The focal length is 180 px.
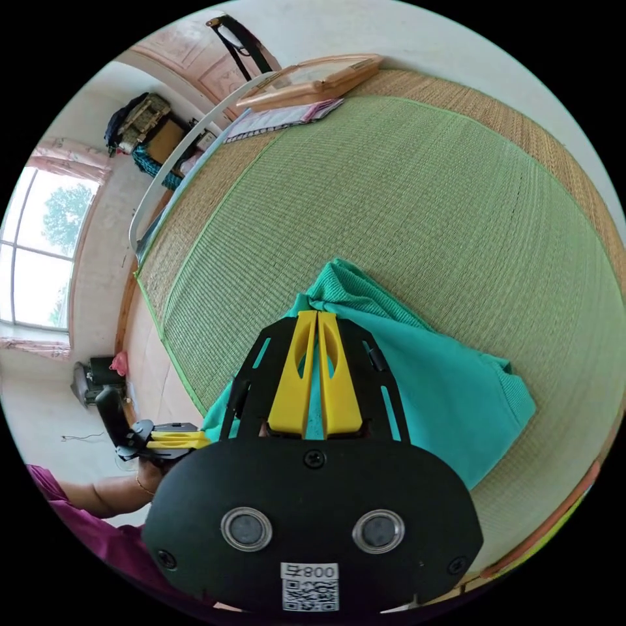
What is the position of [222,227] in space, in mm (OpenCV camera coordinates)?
(-216, -208, 361)

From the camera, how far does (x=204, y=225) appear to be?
0.39 m

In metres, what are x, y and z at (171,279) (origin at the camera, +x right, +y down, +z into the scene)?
(-0.417, -0.110, 0.427)

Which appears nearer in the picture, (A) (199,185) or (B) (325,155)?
(B) (325,155)

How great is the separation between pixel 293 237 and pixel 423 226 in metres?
0.20

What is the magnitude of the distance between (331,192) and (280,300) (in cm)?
20.6

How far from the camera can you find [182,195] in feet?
1.61

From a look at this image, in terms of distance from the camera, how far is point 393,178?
23.2 centimetres

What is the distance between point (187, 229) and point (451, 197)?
25.18 inches

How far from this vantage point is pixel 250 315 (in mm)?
302

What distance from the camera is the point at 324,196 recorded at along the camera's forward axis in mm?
275

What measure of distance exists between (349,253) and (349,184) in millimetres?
135

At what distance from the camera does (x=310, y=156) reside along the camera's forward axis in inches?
11.64

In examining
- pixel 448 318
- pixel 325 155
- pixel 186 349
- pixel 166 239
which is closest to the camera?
pixel 448 318

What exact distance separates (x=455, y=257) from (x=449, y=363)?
0.458 feet

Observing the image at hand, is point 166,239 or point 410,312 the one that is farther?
point 166,239

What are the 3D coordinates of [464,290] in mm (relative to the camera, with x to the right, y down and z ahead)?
(194, -35, 189)

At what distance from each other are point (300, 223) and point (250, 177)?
9.44 inches

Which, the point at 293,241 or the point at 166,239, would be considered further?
the point at 166,239

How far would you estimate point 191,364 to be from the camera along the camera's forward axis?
0.35 meters

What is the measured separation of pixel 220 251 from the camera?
35.1cm

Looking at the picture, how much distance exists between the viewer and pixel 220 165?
423 mm

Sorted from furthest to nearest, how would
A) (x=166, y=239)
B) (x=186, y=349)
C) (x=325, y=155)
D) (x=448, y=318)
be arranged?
(x=166, y=239) → (x=186, y=349) → (x=325, y=155) → (x=448, y=318)
